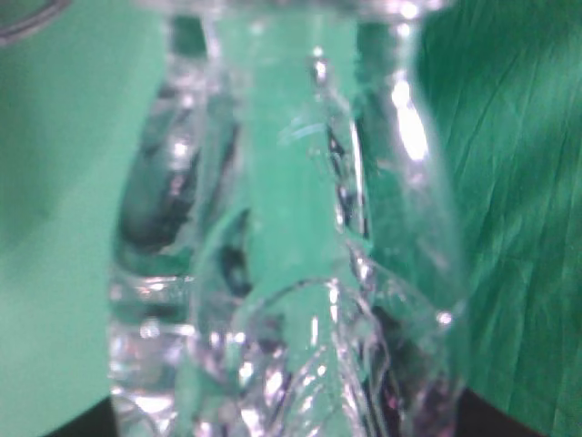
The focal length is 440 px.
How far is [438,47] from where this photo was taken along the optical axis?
17.11 inches

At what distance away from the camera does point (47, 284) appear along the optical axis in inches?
7.00

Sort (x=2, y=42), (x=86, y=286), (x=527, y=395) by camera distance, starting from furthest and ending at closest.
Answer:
(x=527, y=395) > (x=86, y=286) > (x=2, y=42)

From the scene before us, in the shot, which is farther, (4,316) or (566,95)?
(566,95)

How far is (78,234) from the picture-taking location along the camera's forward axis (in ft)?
0.614

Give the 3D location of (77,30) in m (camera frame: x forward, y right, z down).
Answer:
(0.176, -0.084, -0.067)

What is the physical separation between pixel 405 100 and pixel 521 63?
0.342 feet

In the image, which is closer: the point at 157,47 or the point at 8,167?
the point at 8,167

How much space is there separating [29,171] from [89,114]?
3.4cm

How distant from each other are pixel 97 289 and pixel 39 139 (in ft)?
0.231

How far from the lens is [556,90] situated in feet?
1.282

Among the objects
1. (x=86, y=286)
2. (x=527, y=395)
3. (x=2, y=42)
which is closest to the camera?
(x=2, y=42)

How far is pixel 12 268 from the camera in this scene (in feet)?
0.539

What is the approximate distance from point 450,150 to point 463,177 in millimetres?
27

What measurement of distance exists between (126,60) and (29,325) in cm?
11.6

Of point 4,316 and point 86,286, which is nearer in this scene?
point 4,316

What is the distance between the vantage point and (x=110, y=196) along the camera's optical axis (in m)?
0.199

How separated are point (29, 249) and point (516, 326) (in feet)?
1.176

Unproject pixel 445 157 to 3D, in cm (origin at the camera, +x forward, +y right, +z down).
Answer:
(41.3, 14.0, -4.2)

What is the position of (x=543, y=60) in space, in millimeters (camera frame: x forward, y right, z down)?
(398, 221, -126)

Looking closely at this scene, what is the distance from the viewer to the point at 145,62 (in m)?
0.207

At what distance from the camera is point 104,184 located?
195 millimetres

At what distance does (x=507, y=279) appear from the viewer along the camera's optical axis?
1.245 ft
